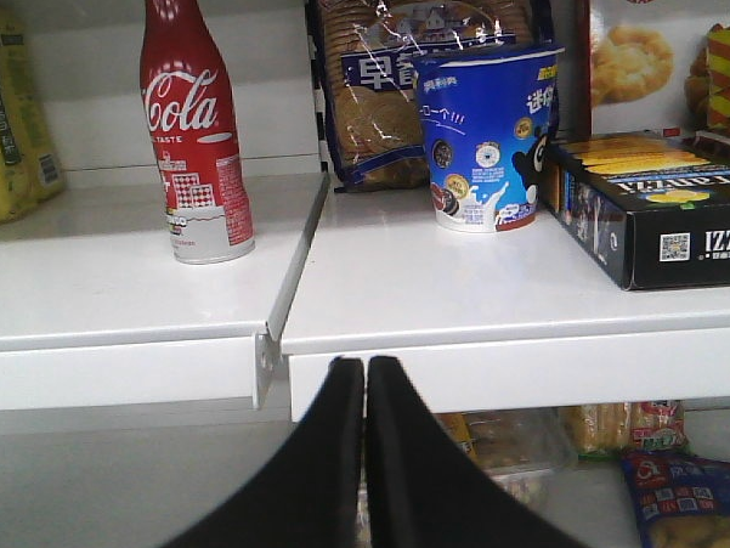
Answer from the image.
What depth would a depth sensor at the camera report for the surface at <609, 201> (m)? Answer: ~0.292 meters
Work out how far the surface at <225, 176> is from the camera's viewpoint. Report lengths in m. Answer: ~0.363 meters
What's the additional depth of the surface at <15, 359> compared with the surface at <304, 536> (m)? Answer: ~0.227 meters
distance the surface at <227, 152> and the surface at <15, 359>
Report lengths in m. Answer: ~0.158 meters
